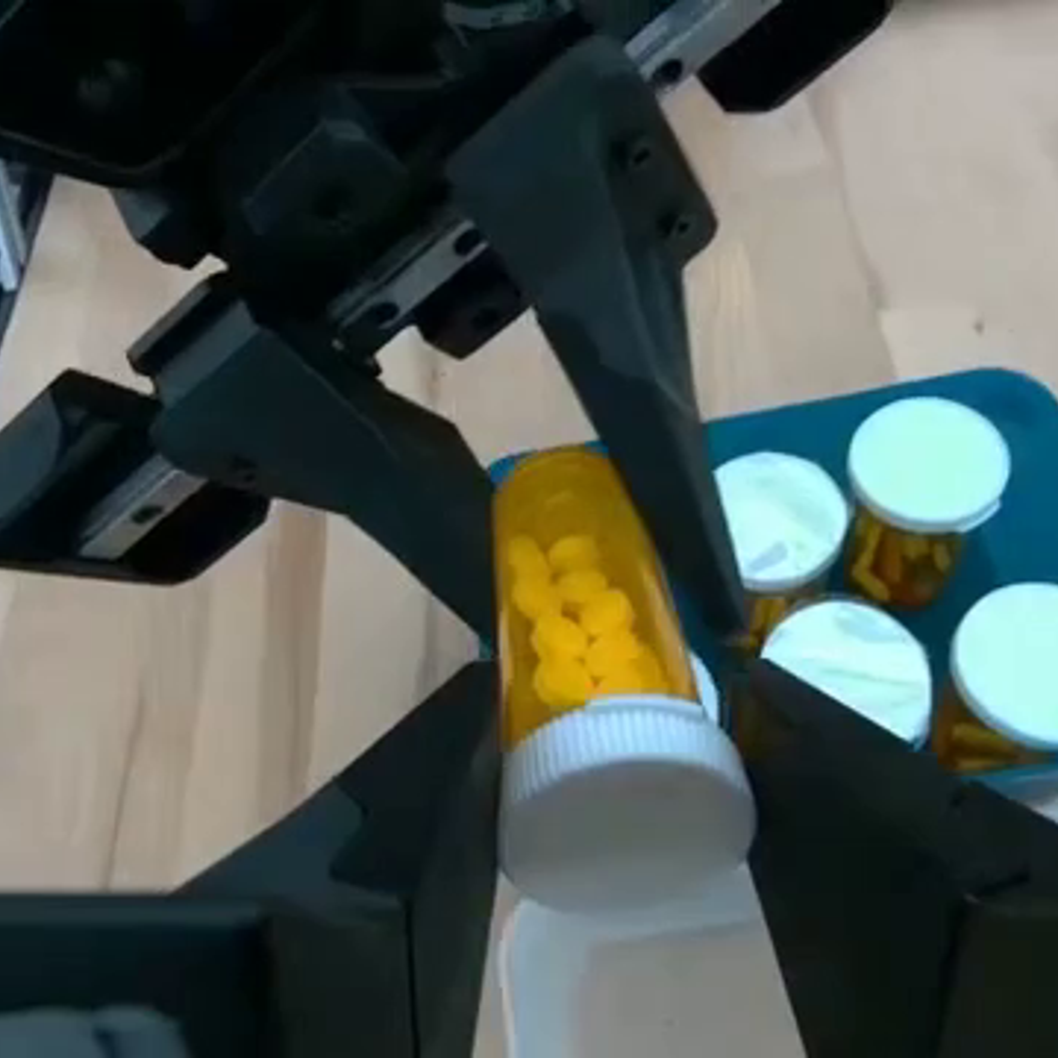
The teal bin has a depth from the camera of 0.27 m.
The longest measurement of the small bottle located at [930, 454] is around 0.07 m.
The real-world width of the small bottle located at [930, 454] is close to 0.04 m.
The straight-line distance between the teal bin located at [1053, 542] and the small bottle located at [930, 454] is 0.04 m.
